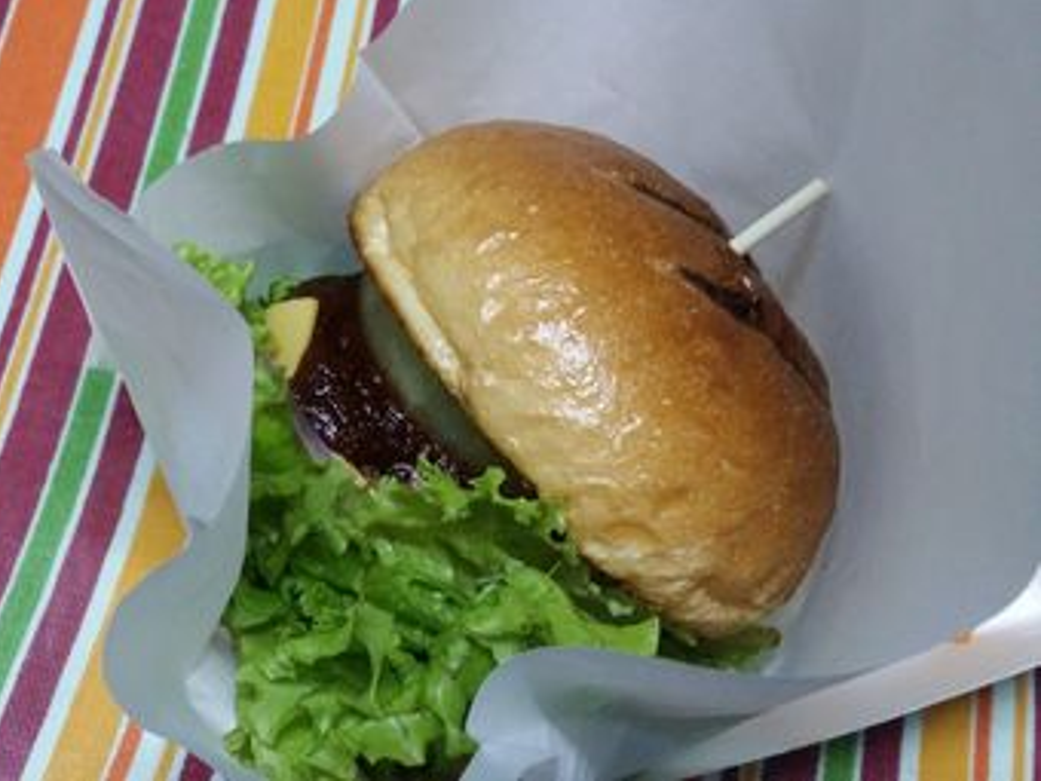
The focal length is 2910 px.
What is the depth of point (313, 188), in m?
0.59
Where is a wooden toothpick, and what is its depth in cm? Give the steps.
Location: (779, 215)
Edge pixels: (733, 249), (828, 185)
Apparent size = sqrt((828 - 733)**2 + (249 - 185)**2) = 115 px
Actual size ~ 2.2 cm
Distance from the camera = focal length * actual size / apparent size = 2910 * 2.2 / 115 = 55.7 cm
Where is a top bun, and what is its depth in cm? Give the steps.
Location: (613, 356)
Edge pixels: (430, 142), (797, 583)
Apparent size = sqrt((797 - 430)**2 + (583 - 142)**2) = 574 px
Actual size ~ 10.3 cm
Distance from the camera = focal length * actual size / apparent size = 2910 * 10.3 / 574 = 52.2 cm
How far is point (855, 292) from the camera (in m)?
0.57
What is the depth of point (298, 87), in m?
0.65
